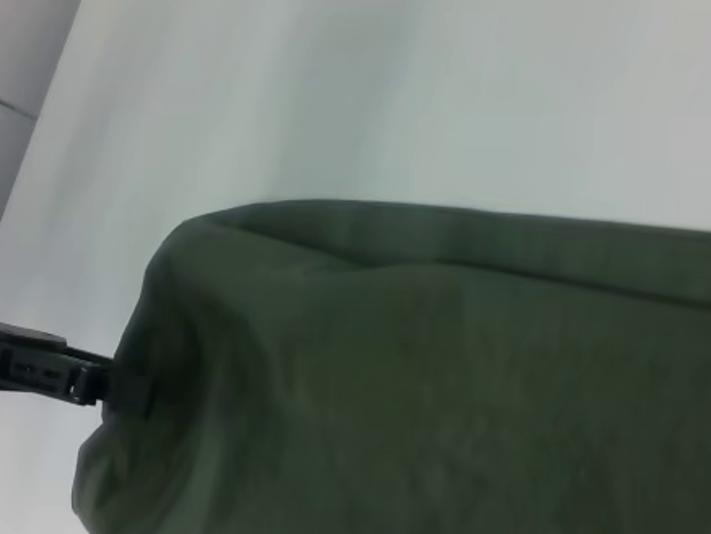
(1) Which is nearer to the camera, would you say: the surface at [148, 77] or the surface at [638, 290]?
Solution: surface at [638, 290]
(2) Which is nearer to the camera, would you say: the shirt near [513, 445] or the surface at [510, 96]?
Solution: shirt near [513, 445]
(3) Which is nearer to the camera, would you say: the surface at [267, 323] or the surface at [300, 21]?
Solution: surface at [267, 323]
(4) Which is nearer to the camera, would you say: the surface at [148, 233] or the surface at [552, 490]?
Solution: surface at [552, 490]
